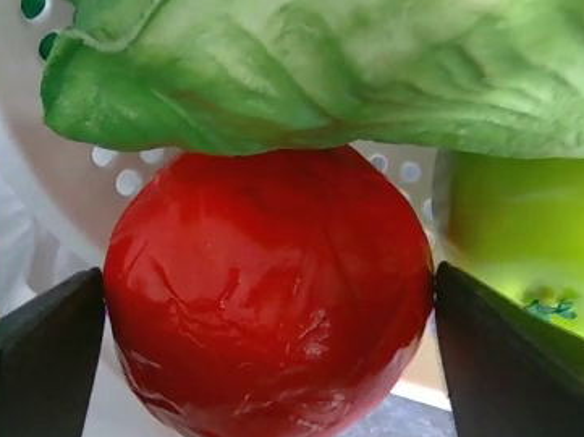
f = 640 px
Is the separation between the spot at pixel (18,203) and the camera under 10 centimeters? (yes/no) No.
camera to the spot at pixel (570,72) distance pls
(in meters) 0.082 meters.
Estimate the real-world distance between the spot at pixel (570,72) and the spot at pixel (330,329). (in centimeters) 5.9 centimeters.
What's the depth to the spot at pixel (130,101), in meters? 0.091 meters.
